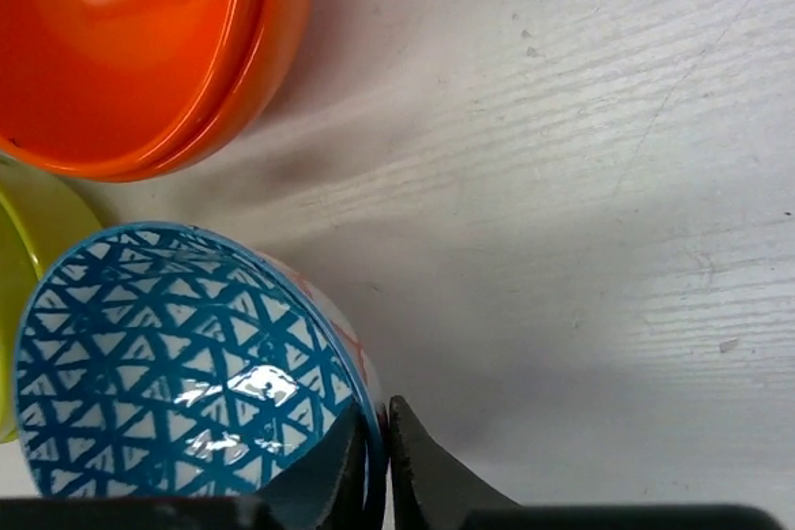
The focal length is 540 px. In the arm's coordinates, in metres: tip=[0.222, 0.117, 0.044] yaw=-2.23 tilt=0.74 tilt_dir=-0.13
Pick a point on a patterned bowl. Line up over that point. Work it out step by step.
Patterned bowl: at (184, 367)
Where the gripper would land: (423, 365)
Error right in the picture ≈ -0.071 m
Error up in the picture ≈ -0.001 m
Picture right, in the arm's axes = (cos(yaw), sin(yaw)) = (cos(-2.23), sin(-2.23)) = (-0.612, -0.790)
Picture up, in the arm's axes = (-sin(yaw), cos(yaw)) = (0.790, -0.612)
Move = error right * picture right + error up * picture up = -0.071 * (-0.612, -0.790) + (-0.001) * (0.790, -0.612) = (0.043, 0.057) m
Goal = tip + move = (0.222, 0.117) + (0.043, 0.057) = (0.265, 0.174) m
Length of the move = sqrt(0.043^2 + 0.057^2) = 0.071 m
Already lined up (within 0.02 m)? 0.071 >= 0.02, so no
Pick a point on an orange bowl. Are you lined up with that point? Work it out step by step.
Orange bowl: at (93, 89)
Where the gripper would land: (423, 365)
Error right in the picture ≈ -0.086 m
Error up in the picture ≈ 0.085 m
Picture right, in the arm's axes = (cos(yaw), sin(yaw)) = (cos(-2.23), sin(-2.23)) = (-0.612, -0.790)
Picture up, in the arm's axes = (-sin(yaw), cos(yaw)) = (0.790, -0.612)
Move = error right * picture right + error up * picture up = -0.086 * (-0.612, -0.790) + 0.085 * (0.790, -0.612) = (0.120, 0.016) m
Goal = tip + move = (0.222, 0.117) + (0.120, 0.016) = (0.342, 0.133) m
Length of the move = sqrt(0.120^2 + 0.016^2) = 0.121 m
Lined up (within 0.02 m)? 0.121 >= 0.02, so no
